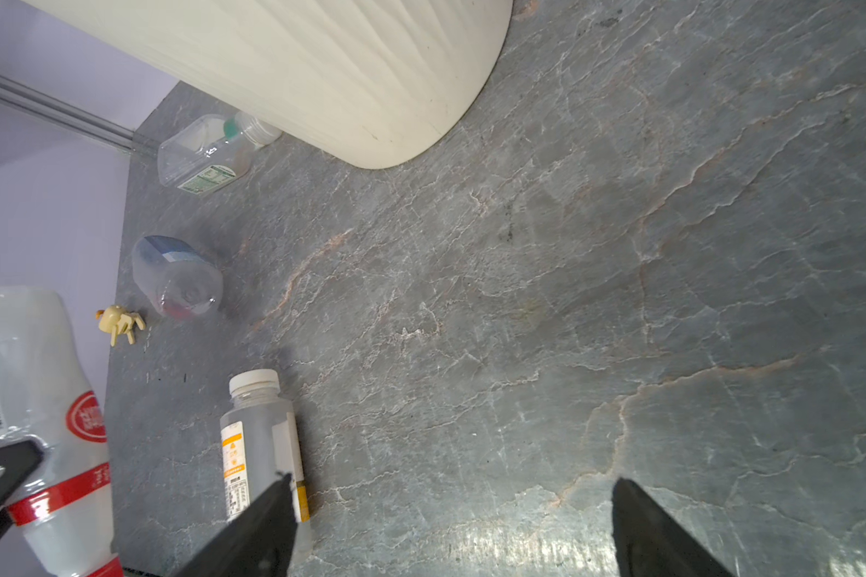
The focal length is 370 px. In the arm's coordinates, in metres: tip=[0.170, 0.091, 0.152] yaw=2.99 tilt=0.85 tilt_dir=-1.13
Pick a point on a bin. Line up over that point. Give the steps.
Bin: at (319, 59)
Where the gripper would land: (583, 428)
Error right in the image ≈ -0.100 m
Error up in the image ≈ 0.190 m
Image right, in the arm's axes = (cos(yaw), sin(yaw)) = (cos(2.99), sin(2.99)) = (-0.989, 0.151)
Image up, in the arm's axes = (-sin(yaw), cos(yaw)) = (-0.151, -0.989)
Move = error right * image right + error up * image up = -0.100 * (-0.989, 0.151) + 0.190 * (-0.151, -0.989) = (0.070, -0.203) m
Target = tip + move = (0.170, 0.091) + (0.070, -0.203) = (0.240, -0.112) m
Distance to move = sqrt(0.070^2 + (-0.203)^2) = 0.215 m
Lined up before moving (within 0.02 m)? 0.215 >= 0.02, so no
